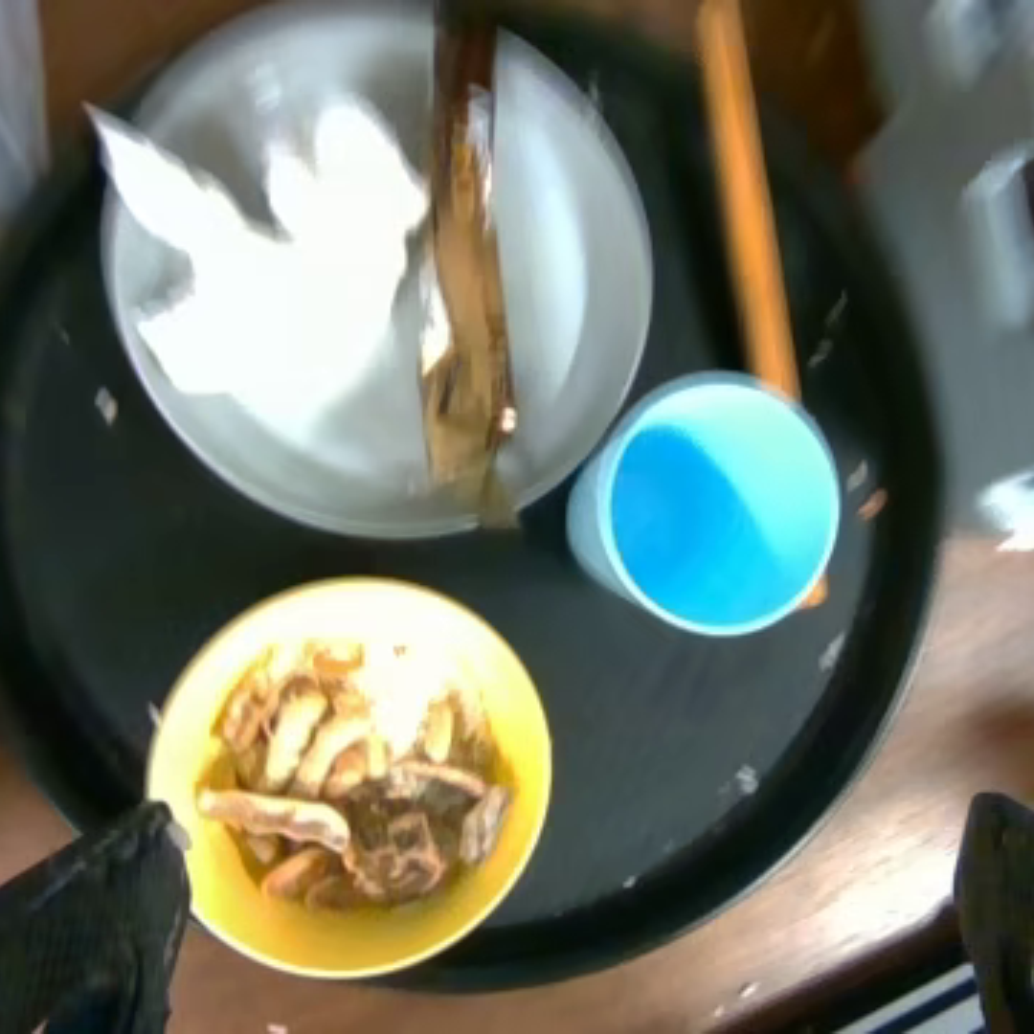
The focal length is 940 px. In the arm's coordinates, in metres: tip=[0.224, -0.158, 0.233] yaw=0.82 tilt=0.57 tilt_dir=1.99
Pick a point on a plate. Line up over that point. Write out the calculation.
Plate: pixel (325, 460)
Spot straight below the gripper: (406, 658)
Gap right in the image: about -0.029 m
Gap up in the image: about 0.070 m
Image right, in the arm's axes = (cos(yaw), sin(yaw)) = (cos(0.82), sin(0.82)) = (0.682, 0.731)
Image up, in the arm's axes = (-sin(yaw), cos(yaw)) = (-0.731, 0.682)
Move = gap right * image right + gap up * image up = -0.029 * (0.682, 0.731) + 0.070 * (-0.731, 0.682) = (-0.071, 0.027) m
Goal = tip + move = (0.224, -0.158) + (-0.071, 0.027) = (0.153, -0.131) m
Length of the move = sqrt((-0.071)^2 + 0.027^2) = 0.076 m
Lined up already (within 0.02 m)? 0.076 >= 0.02, so no
